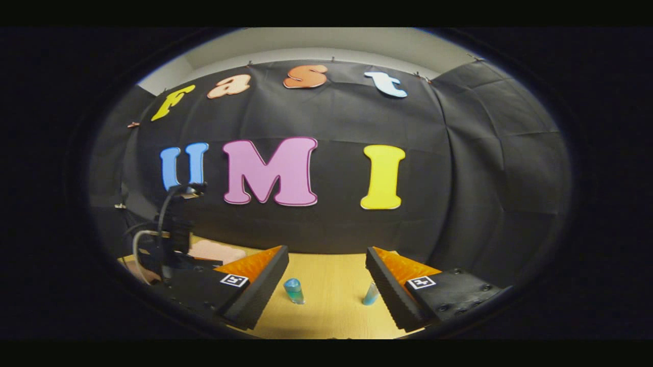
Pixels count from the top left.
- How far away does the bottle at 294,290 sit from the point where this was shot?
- 27.9 cm.
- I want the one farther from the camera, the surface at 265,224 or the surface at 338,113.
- The surface at 265,224.
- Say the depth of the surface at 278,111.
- 45.2 cm.
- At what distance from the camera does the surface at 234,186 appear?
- 50.9 cm.
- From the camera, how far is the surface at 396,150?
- 50.4 cm.
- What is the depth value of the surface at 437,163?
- 52.3 cm.
